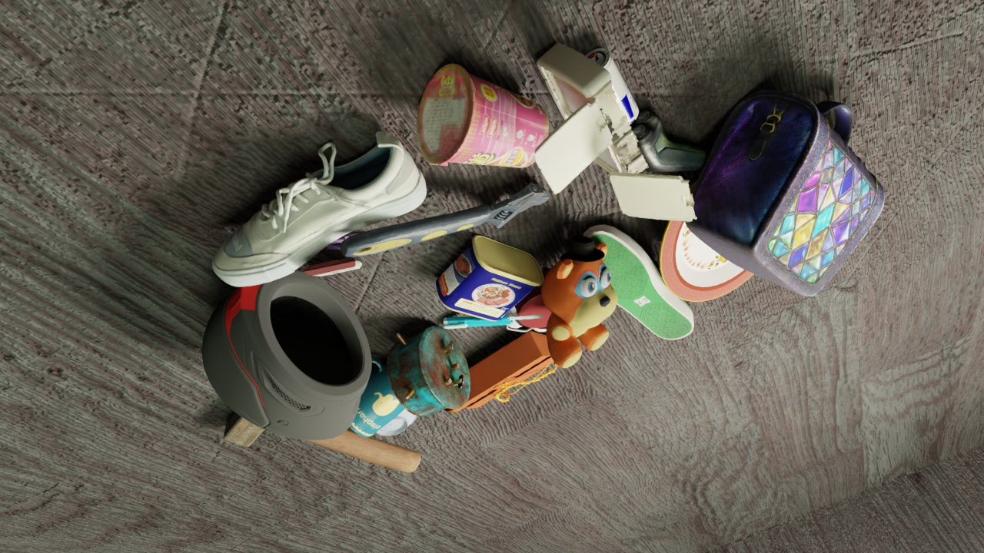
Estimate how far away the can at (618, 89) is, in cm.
75.0
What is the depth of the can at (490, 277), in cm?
93.2
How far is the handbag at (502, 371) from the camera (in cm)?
112.4
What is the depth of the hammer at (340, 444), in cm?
109.6
